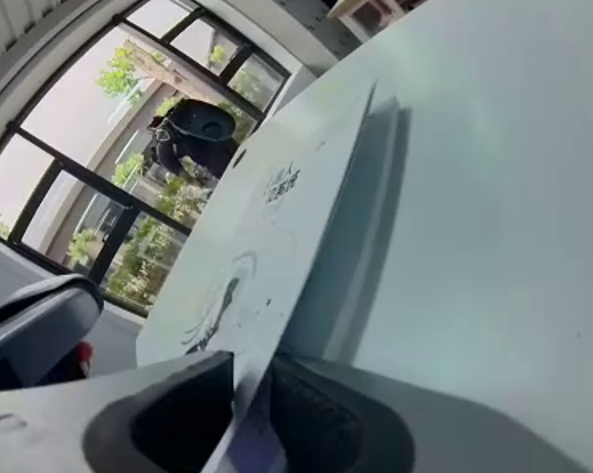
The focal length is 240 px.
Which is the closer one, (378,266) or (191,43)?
(378,266)

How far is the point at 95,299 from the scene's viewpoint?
10.2 cm

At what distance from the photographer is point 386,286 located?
4.26 inches

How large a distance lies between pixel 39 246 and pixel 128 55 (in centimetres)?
225.4

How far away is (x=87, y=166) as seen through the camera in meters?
1.710

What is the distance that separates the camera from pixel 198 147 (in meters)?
1.637

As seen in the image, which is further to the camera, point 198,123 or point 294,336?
point 198,123

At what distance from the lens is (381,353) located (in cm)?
9.3

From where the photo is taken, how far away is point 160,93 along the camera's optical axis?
7.096 ft

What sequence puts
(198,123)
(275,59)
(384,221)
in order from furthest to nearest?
(275,59), (198,123), (384,221)

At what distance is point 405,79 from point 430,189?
4.95 inches

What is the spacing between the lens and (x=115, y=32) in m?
1.766

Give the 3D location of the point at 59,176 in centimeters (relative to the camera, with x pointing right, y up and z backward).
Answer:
(-212.6, 56.6, -154.0)

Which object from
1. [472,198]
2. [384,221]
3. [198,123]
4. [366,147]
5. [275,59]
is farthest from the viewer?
[275,59]

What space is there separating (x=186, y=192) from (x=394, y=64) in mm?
2459

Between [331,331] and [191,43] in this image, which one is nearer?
[331,331]

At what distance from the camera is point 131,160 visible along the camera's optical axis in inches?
78.24

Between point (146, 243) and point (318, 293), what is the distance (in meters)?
2.416

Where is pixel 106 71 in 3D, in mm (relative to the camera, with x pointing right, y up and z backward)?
(-1937, 1796, -1772)

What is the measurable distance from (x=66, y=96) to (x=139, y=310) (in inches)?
90.86

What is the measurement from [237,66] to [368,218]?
3.368 m

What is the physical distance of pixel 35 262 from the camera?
53.93 inches

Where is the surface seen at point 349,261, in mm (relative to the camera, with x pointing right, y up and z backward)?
(29, -14, -135)
